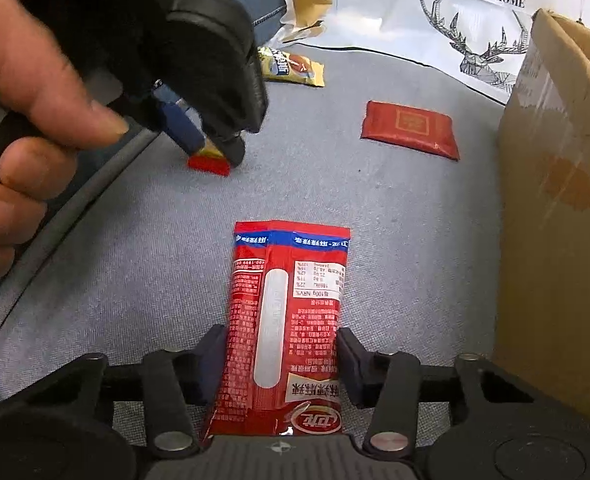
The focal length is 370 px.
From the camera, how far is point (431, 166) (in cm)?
25.8

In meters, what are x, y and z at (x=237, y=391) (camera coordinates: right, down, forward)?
(-0.021, 0.055, 0.126)

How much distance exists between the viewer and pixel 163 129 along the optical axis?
21.9 centimetres

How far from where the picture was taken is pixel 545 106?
17.6 cm

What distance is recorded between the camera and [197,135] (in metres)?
0.239

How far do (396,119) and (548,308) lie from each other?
207mm

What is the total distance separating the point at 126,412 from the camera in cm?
13.3

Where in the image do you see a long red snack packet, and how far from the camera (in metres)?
(285, 322), 0.141 metres

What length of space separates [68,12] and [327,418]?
0.559 feet

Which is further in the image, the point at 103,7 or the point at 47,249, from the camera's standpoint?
the point at 47,249

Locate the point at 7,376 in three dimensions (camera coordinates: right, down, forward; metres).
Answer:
(-0.159, 0.075, 0.147)

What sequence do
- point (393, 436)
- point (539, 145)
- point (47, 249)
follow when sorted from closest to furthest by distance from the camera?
point (393, 436)
point (539, 145)
point (47, 249)

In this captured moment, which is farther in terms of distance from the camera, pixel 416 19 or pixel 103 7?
pixel 416 19

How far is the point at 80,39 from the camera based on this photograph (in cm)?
10.1

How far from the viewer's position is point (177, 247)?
20.6 cm

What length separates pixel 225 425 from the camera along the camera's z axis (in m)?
0.119

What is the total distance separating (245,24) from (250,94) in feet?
0.126

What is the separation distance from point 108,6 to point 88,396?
4.61 inches
